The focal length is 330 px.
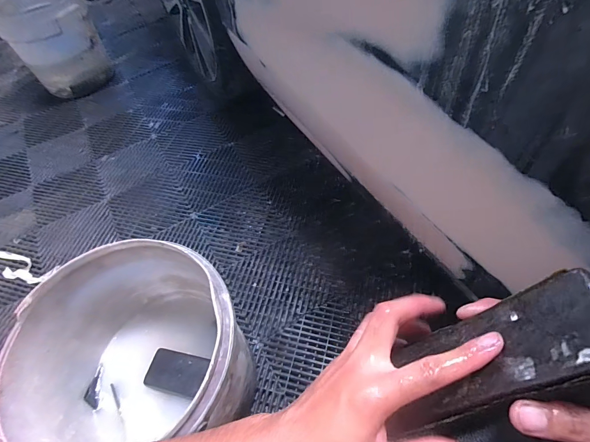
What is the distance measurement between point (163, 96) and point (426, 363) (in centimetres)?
122.2

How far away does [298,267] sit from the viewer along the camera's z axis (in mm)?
787

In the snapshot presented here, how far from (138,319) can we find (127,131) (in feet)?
2.418

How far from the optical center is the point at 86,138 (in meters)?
1.083

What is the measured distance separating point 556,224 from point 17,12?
4.835 feet

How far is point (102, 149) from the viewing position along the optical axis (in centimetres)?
105.4

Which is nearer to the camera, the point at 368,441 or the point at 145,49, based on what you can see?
the point at 368,441

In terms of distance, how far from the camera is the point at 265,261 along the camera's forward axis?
31.78 inches

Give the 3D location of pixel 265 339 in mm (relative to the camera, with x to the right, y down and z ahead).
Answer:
(-65, 258, 700)

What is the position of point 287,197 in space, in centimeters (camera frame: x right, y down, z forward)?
(-2.2, -6.3, 90.3)

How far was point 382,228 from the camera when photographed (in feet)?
2.705

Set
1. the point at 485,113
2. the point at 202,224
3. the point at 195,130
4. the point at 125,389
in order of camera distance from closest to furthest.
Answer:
the point at 485,113, the point at 125,389, the point at 202,224, the point at 195,130

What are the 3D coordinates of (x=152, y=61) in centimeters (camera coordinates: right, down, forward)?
(-55.3, -62.0, 128.2)

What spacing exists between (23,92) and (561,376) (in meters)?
1.645

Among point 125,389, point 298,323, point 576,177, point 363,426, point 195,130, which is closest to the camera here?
point 363,426

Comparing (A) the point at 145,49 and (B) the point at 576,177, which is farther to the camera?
(A) the point at 145,49

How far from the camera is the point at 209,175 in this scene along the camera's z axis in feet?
3.219

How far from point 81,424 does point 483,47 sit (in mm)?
683

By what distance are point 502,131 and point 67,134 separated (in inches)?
49.85

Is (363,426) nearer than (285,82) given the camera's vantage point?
Yes

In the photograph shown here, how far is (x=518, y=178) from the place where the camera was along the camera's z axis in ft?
0.971

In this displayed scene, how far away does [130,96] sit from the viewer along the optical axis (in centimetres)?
117.8

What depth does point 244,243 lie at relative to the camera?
84.1cm
